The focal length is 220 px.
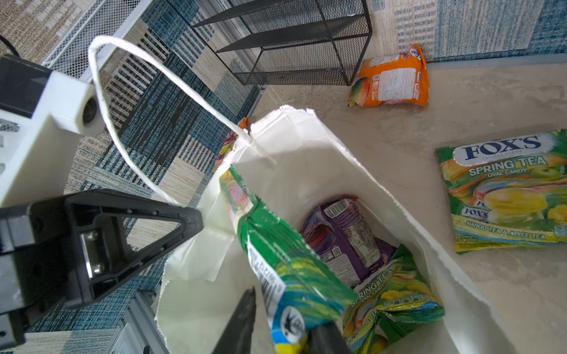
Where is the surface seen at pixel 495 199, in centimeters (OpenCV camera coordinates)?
(27.2, 2.7, 28.5)

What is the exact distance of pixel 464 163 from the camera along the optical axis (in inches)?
12.75

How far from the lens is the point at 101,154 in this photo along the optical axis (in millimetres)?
496

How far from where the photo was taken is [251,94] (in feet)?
2.56

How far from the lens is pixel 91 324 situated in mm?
552

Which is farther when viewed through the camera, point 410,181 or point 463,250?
point 410,181

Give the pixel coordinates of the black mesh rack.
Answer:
(292, 36)

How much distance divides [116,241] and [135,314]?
597mm

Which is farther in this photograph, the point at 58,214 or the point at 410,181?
the point at 410,181

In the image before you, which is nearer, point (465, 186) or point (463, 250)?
point (463, 250)

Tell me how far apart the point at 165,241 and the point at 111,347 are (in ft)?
2.23

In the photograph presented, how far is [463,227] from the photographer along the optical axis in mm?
297

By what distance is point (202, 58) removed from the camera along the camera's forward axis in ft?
2.05

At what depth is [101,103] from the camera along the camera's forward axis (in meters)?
0.16

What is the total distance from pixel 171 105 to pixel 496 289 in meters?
0.71

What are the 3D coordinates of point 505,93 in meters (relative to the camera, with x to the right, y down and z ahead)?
(0.355, -0.126, 0.358)

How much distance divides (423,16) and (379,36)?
0.284 ft

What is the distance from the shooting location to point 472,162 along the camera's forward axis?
1.044 feet
